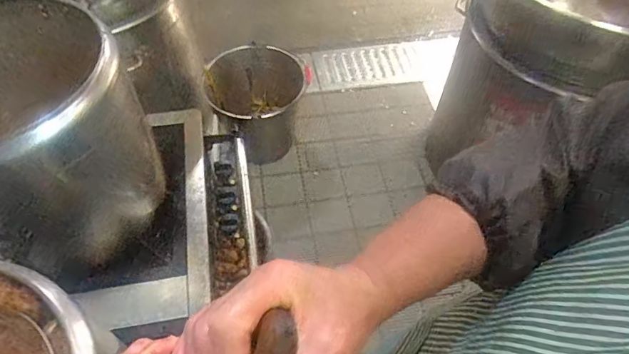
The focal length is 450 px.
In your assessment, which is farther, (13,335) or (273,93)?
(273,93)

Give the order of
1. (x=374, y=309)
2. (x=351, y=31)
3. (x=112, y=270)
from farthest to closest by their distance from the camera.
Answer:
(x=351, y=31), (x=112, y=270), (x=374, y=309)

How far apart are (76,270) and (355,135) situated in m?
1.188

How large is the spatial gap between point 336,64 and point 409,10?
63.3cm

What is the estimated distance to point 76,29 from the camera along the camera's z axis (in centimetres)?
104.6

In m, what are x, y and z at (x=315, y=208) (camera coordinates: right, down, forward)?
(0.004, 0.117, 1.667)

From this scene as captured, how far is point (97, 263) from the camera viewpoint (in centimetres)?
105.9

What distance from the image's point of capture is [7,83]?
1.057 m

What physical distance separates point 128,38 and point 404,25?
58.71 inches

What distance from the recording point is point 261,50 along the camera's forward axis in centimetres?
162.5

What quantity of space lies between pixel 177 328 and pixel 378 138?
1.145 m

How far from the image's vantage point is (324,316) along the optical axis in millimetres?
259

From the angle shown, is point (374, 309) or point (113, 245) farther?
point (113, 245)

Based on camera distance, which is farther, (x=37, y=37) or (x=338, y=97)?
(x=338, y=97)

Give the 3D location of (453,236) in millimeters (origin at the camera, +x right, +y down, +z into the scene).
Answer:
(96, 41, 313)

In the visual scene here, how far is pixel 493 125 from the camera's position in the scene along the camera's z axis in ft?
4.127

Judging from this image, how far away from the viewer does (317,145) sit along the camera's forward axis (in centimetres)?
185.3

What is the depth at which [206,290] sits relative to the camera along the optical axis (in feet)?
3.608

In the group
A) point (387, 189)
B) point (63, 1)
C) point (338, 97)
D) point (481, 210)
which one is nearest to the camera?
point (481, 210)

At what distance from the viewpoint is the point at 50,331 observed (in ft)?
1.927

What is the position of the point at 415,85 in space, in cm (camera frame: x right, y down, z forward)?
(46.4, -42.1, 208.6)

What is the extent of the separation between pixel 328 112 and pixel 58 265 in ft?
4.024
